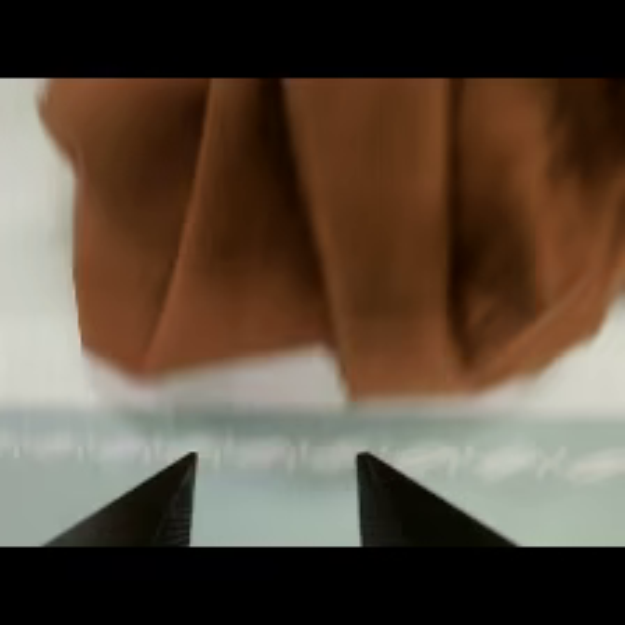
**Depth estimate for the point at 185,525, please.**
Approx. 0.177m.

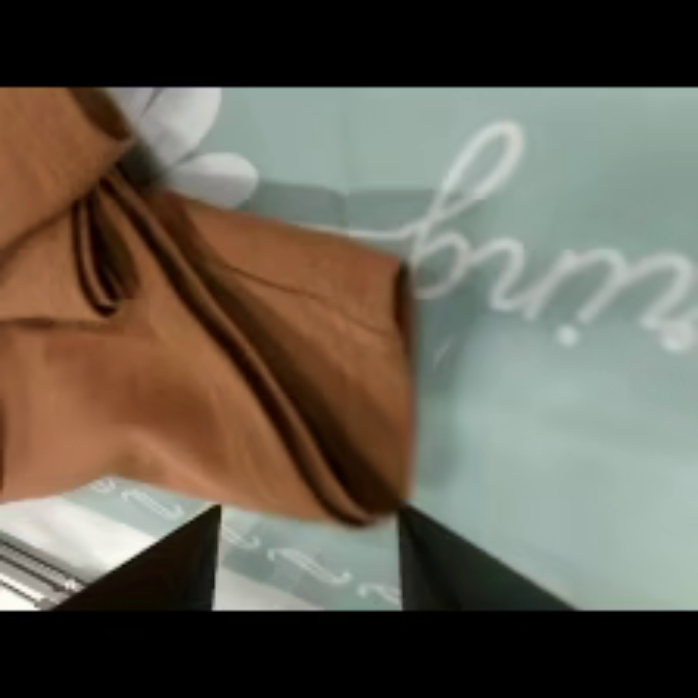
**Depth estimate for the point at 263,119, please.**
Approx. 0.166m.

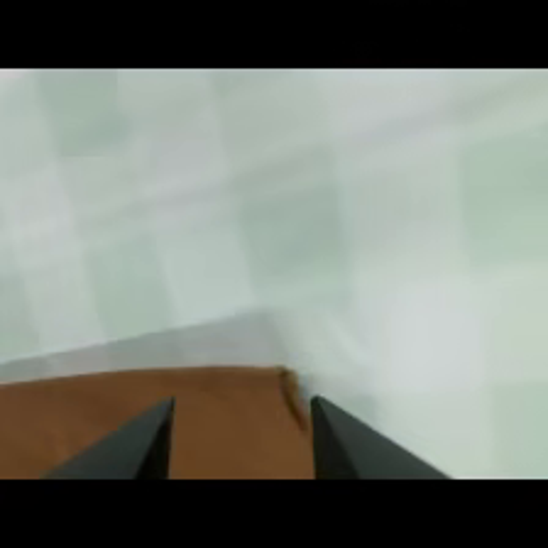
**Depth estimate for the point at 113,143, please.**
Approx. 0.235m.

